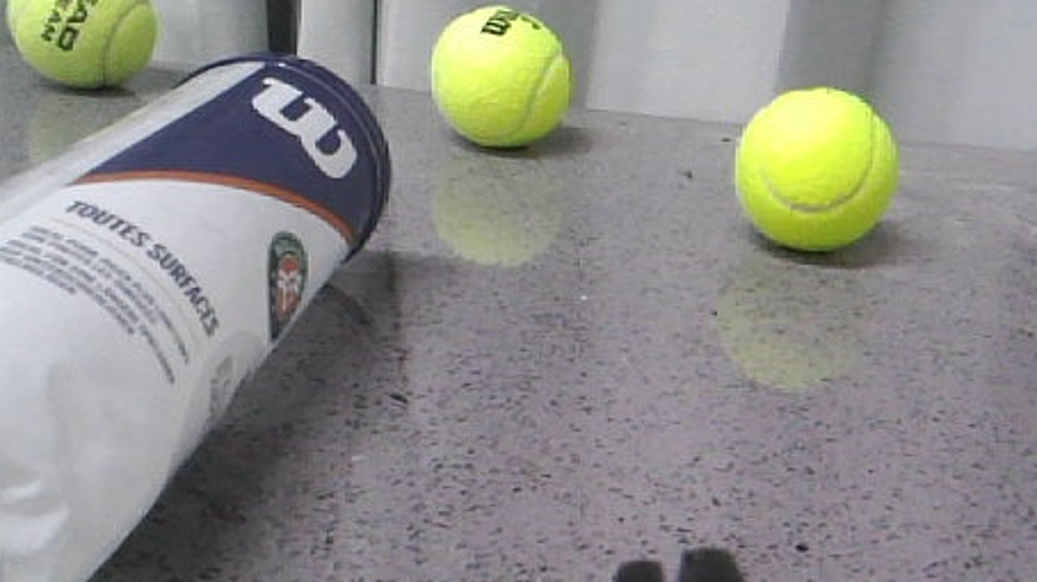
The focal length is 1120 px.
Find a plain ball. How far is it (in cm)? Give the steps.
Pixel: (816, 170)
Opposite edges: (816, 87), (816, 252)
Apparent size = 252 - 87 = 165 px
Real size: about 6.5 cm
Distance = focal length * real size / apparent size = 1120 * 6.5 / 165 = 44.1 cm
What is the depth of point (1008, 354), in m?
0.397
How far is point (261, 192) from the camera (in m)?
0.289
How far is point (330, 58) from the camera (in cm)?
64.4
